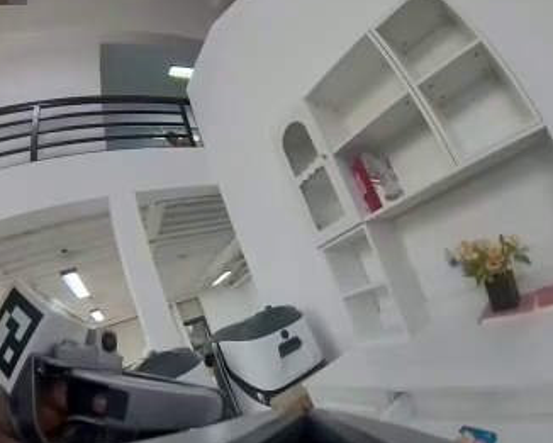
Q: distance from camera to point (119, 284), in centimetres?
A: Approximately 429.1 centimetres.
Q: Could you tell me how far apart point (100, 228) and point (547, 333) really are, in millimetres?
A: Approximately 3426 millimetres.
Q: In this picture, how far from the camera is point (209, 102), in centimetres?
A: Approximately 250.9 centimetres.
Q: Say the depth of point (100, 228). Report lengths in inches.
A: Approximately 103.3 inches.
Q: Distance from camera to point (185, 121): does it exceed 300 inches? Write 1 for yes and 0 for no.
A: 0
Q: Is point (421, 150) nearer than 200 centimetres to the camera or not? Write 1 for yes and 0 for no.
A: 1
